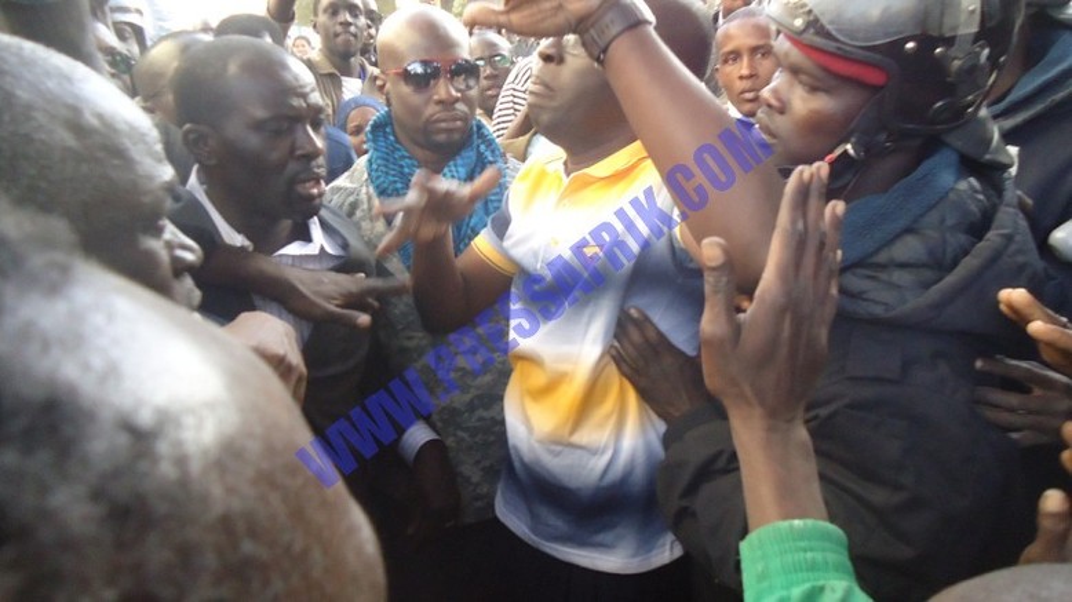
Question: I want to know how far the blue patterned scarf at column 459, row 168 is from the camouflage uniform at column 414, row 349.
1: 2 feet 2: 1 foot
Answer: 2

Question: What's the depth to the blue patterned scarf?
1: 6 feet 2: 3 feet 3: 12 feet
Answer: 1

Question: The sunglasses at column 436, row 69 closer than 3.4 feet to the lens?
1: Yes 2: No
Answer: 2

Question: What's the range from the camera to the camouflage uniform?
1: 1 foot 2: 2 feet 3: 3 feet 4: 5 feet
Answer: 4

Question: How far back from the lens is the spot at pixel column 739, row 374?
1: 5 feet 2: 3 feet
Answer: 2

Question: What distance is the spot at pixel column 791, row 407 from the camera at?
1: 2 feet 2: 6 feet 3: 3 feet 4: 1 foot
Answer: 3

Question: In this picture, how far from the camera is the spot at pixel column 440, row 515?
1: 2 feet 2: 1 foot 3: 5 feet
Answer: 3

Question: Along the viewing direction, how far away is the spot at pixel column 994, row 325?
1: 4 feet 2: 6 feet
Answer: 1

